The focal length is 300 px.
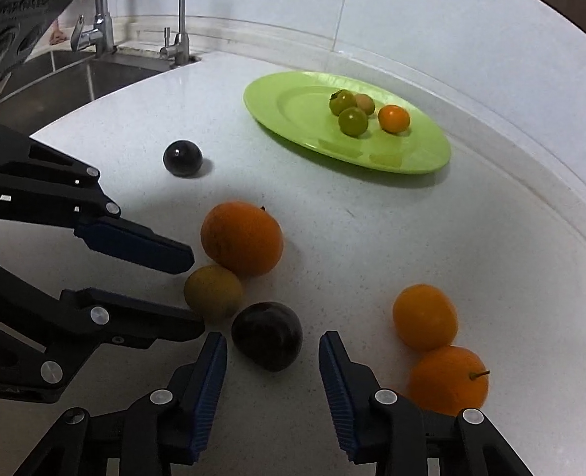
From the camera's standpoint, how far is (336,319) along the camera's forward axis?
0.497 feet

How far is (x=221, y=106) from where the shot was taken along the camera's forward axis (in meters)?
0.289

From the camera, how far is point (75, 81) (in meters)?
0.477

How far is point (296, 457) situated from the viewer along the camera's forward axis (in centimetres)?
10.3

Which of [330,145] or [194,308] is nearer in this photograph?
[194,308]

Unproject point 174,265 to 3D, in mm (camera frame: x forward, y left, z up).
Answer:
(139, 58, -13)

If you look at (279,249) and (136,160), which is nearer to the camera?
(279,249)

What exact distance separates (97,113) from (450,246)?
365 millimetres

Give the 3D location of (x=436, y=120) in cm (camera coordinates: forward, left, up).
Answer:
(35.4, -19.5, 16.0)

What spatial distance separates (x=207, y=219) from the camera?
0.141 meters

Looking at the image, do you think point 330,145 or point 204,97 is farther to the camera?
point 204,97

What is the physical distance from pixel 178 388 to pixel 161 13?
692mm

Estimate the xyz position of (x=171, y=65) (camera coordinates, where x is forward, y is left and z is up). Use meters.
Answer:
(0.411, 0.193, 0.289)

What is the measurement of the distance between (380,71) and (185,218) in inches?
13.20

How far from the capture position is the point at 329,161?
0.247m

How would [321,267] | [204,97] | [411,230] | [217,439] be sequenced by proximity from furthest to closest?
[204,97] → [411,230] → [321,267] → [217,439]

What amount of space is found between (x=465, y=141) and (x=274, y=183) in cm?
29.3

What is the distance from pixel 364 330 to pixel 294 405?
54 mm

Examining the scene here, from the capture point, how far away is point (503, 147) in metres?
0.318

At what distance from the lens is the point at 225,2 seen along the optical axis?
0.400 metres

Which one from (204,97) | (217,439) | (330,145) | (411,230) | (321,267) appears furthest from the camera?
(204,97)

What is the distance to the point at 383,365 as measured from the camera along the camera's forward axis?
13.8 cm

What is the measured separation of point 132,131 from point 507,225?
36.8 centimetres
